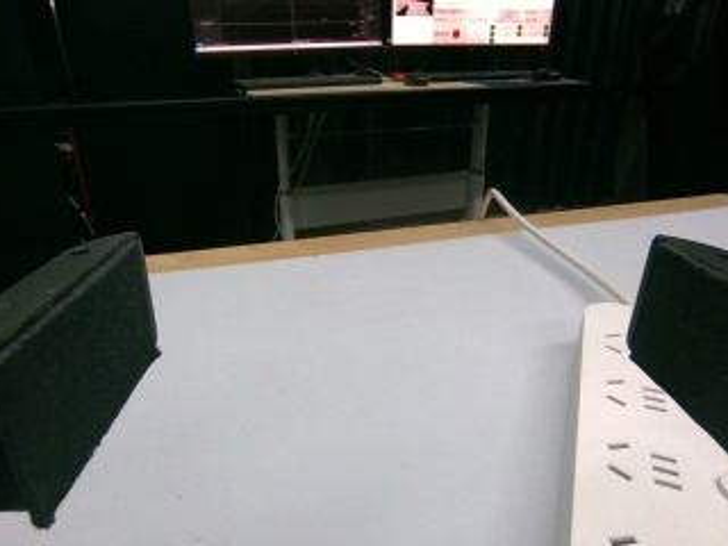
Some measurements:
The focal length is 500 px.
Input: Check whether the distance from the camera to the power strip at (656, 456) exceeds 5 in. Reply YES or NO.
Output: YES.
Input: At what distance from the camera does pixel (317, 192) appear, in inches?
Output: Approximately 72.1 in.
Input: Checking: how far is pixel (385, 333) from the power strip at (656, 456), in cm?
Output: Approximately 17.1 cm.
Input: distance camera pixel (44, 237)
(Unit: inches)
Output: Approximately 49.6 in.
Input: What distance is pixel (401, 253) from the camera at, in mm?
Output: Approximately 450 mm.
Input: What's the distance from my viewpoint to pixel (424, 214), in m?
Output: Approximately 2.029 m.
